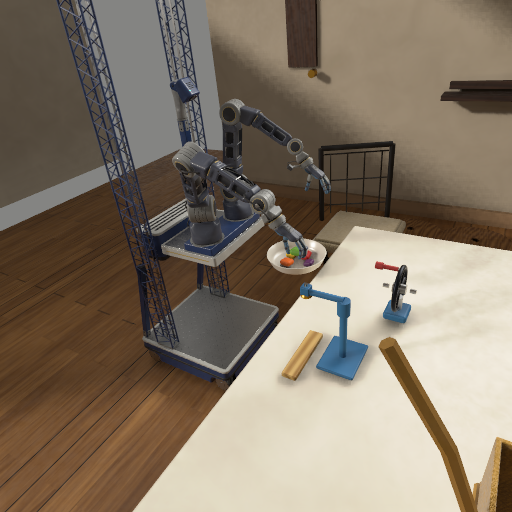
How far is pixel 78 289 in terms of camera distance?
322.0 cm

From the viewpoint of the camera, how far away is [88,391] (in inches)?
90.31

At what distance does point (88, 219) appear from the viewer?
4.411m

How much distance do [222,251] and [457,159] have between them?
8.264ft

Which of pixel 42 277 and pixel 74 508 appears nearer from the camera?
pixel 74 508

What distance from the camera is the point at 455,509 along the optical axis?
2.914 feet

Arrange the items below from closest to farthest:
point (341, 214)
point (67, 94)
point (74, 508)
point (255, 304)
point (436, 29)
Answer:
point (74, 508)
point (255, 304)
point (341, 214)
point (436, 29)
point (67, 94)

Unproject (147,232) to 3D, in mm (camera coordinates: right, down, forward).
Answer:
(-525, -114, 1946)

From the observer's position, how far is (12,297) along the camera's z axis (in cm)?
321.1

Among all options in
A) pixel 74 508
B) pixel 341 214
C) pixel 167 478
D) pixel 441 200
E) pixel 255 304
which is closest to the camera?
pixel 167 478

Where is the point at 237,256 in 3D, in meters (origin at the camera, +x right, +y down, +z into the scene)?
(-0.158, 0.004, 3.427)

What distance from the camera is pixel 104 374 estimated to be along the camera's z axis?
239.6 cm

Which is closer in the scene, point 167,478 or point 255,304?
point 167,478

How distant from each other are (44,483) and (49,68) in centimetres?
505.8

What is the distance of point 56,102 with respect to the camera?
531.5 centimetres

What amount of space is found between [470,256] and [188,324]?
156.2 cm

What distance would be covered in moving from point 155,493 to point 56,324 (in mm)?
2212

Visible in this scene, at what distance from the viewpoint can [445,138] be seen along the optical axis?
10.967 feet

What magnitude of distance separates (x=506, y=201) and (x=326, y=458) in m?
3.151

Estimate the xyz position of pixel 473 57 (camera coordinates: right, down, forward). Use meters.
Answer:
(1.611, -1.470, 2.981)

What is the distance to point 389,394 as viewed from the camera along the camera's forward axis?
1163 mm

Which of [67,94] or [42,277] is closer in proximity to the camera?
[42,277]

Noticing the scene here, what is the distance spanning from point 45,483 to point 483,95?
3575 mm
